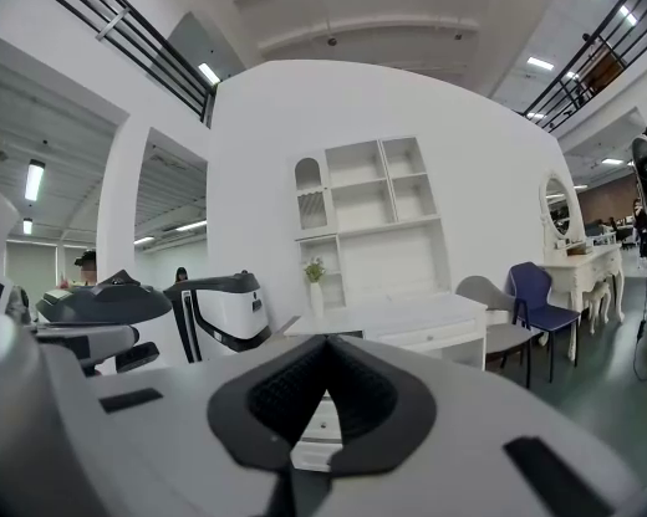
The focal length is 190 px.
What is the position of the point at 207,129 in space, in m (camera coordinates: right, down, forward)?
(-1.376, -1.480, 1.726)

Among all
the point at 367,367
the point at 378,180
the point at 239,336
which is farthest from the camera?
the point at 378,180

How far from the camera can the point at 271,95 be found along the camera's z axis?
5.246ft

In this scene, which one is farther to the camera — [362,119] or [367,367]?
[362,119]

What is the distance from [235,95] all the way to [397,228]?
2431 millimetres

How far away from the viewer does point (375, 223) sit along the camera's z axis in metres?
1.40

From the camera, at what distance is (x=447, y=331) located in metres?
0.75

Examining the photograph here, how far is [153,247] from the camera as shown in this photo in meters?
4.48

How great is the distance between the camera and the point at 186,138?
1456 millimetres

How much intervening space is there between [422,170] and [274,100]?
5.521ft

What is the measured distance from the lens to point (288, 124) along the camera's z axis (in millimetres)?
1546

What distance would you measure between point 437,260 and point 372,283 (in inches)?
20.14

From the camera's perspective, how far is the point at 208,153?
1.75 meters

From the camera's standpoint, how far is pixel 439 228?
1115 mm

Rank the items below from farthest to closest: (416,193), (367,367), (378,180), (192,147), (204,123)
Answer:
(204,123) > (192,147) > (416,193) > (378,180) > (367,367)

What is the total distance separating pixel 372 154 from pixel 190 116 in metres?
1.98

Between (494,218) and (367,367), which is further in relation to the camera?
(494,218)

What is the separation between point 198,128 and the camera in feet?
5.25

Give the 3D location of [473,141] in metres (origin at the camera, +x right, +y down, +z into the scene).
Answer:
(1.344, -1.037, 1.225)

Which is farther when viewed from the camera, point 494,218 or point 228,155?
point 228,155

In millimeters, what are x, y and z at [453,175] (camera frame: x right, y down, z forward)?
(1067, -668, 1271)

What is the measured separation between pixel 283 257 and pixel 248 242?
0.36 meters

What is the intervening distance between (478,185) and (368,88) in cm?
136.8
